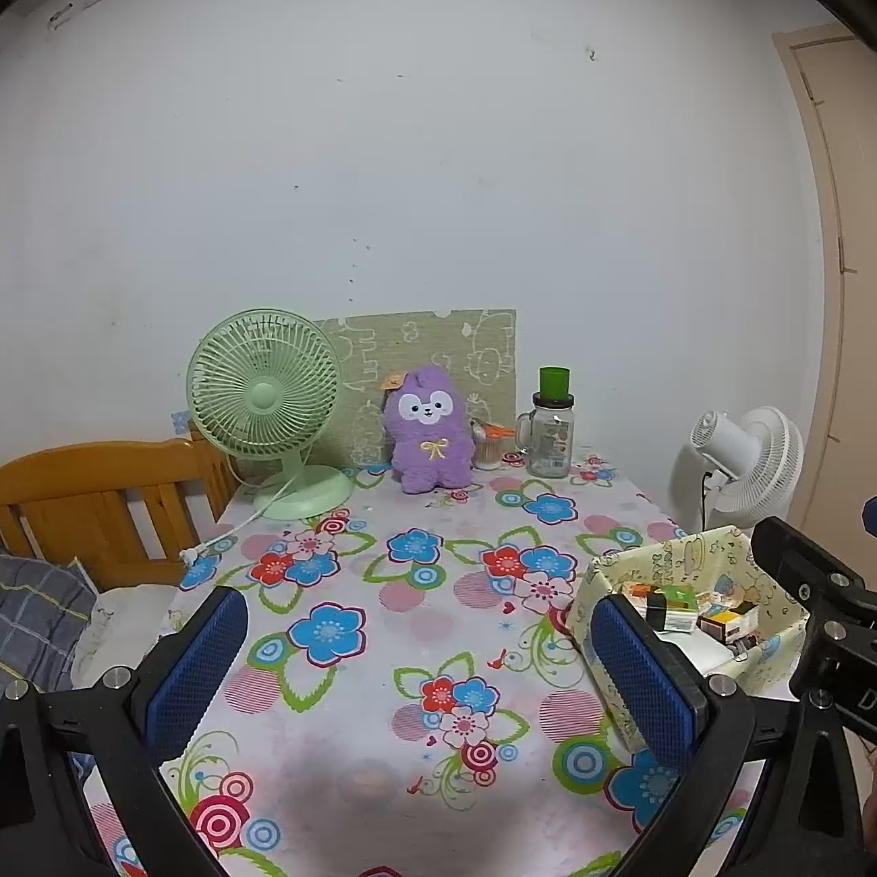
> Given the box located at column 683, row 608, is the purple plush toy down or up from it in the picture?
up
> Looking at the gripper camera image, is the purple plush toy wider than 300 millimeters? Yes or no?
No.
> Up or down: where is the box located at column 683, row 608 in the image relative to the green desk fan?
down
